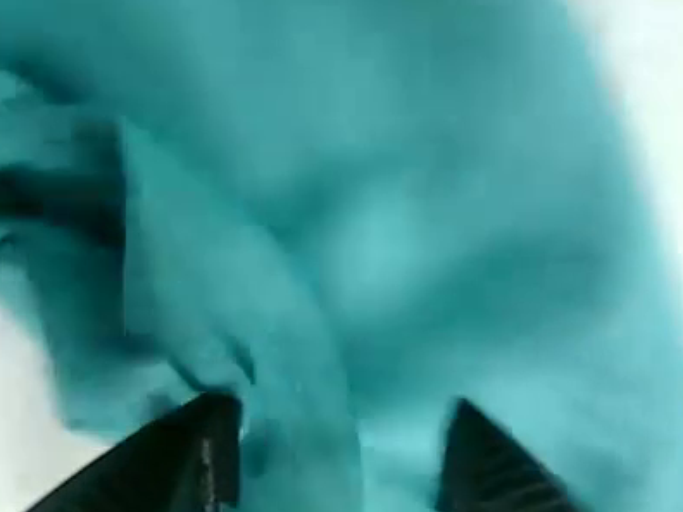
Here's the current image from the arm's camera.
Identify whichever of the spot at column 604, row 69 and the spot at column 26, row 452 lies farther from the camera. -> The spot at column 26, row 452.
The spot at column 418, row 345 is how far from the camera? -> 15.7 cm.
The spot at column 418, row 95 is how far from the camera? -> 14.4 cm.
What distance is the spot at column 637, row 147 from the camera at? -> 14.8 cm.
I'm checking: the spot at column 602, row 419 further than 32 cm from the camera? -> No.
